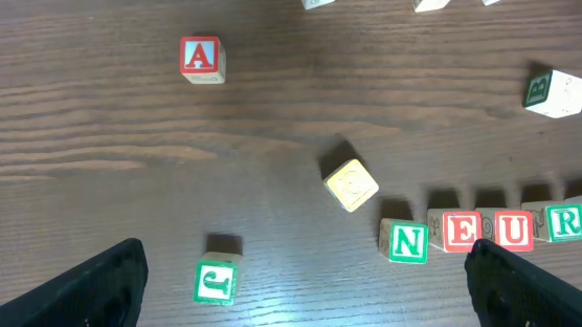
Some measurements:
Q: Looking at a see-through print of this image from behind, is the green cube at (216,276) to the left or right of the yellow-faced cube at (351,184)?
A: right
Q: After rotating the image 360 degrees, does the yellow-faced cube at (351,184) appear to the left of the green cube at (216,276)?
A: no
